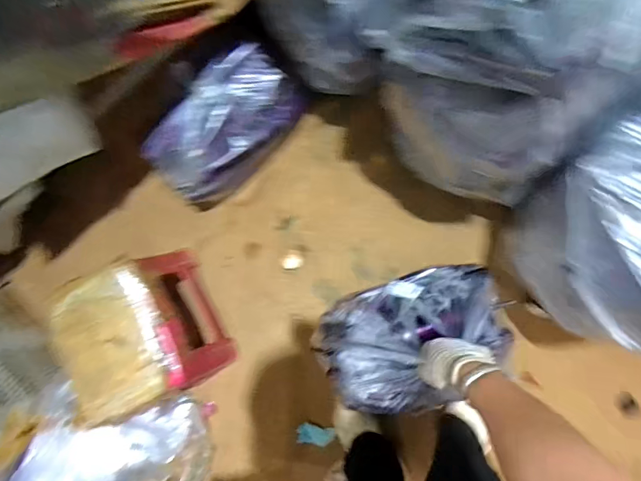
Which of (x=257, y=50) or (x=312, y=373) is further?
(x=312, y=373)

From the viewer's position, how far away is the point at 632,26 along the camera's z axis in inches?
13.62

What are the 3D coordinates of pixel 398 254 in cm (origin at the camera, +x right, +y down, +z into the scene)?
(20.0, 3.5, 100.3)

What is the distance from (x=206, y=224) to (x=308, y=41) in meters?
0.51

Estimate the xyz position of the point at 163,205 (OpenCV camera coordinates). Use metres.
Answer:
(-0.400, -0.089, 1.001)

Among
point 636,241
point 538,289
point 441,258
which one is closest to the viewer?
point 636,241

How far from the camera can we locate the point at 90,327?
78.7cm

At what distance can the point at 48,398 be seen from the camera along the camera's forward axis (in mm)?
885

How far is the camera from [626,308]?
0.59 m

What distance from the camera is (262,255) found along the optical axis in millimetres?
1038

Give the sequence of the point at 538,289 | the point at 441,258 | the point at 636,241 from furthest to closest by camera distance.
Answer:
the point at 441,258
the point at 538,289
the point at 636,241

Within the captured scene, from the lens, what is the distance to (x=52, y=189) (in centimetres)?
99.7

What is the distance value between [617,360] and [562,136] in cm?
62.4

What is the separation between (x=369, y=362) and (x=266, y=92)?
25.44 inches

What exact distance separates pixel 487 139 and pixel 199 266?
2.457 feet

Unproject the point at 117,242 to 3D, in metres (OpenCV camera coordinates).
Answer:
(-0.494, 0.005, 0.954)

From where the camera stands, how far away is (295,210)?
40.96 inches

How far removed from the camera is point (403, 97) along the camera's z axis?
676 mm

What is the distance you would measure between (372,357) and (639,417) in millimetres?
710

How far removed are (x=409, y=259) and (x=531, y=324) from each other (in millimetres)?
327

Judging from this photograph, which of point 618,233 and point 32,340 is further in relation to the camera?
point 32,340

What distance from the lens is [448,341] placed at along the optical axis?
57.1 cm

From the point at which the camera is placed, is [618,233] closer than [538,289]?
Yes
